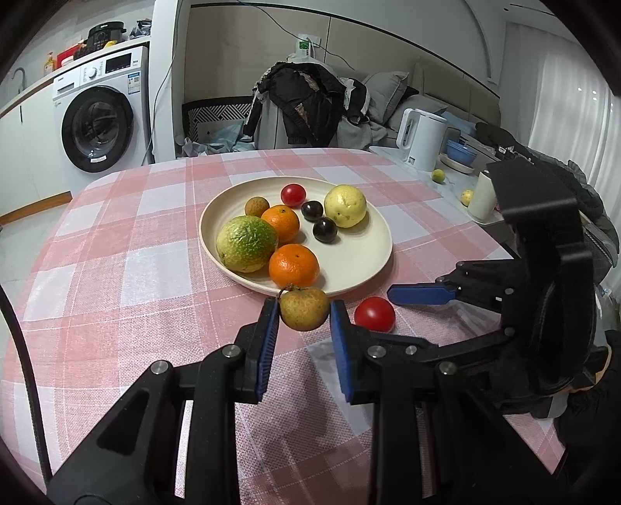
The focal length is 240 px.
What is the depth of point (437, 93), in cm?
166.0
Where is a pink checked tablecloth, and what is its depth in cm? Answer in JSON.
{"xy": [117, 272], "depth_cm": 18.4}
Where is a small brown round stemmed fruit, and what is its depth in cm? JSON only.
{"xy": [304, 309], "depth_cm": 11.5}
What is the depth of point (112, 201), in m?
0.28
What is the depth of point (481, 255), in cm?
27.4
